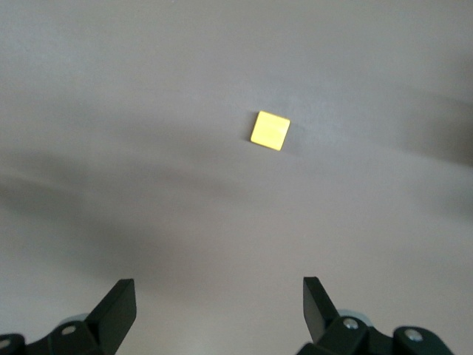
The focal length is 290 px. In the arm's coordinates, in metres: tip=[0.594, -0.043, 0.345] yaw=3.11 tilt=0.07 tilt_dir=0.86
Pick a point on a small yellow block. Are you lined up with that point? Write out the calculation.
Small yellow block: pixel (269, 130)
Going straight down, the gripper lands at: (239, 178)
Gap right in the picture ~ 0.049 m
Gap up in the picture ~ 0.084 m
Picture right, in the arm's axes = (cos(yaw), sin(yaw)) = (cos(3.11), sin(3.11)) = (-1.000, 0.032)
Picture up, in the arm's axes = (-sin(yaw), cos(yaw)) = (-0.032, -1.000)
Move = gap right * picture right + gap up * picture up = 0.049 * (-1.000, 0.032) + 0.084 * (-0.032, -1.000) = (-0.052, -0.082) m
Target = tip + move = (0.594, -0.043) + (-0.052, -0.082) = (0.542, -0.125) m
Distance to move = sqrt((-0.052)**2 + (-0.082)**2) = 0.097 m
Lined up (within 0.02 m)? 0.097 >= 0.02, so no
